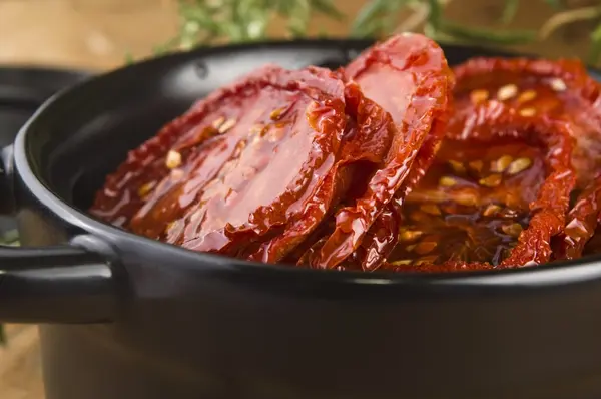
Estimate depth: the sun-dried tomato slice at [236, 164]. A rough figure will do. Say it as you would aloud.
twenty-one centimetres
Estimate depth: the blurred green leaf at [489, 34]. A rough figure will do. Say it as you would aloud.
thirty-one centimetres
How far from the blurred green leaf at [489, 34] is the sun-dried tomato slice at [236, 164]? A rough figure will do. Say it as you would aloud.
twelve centimetres
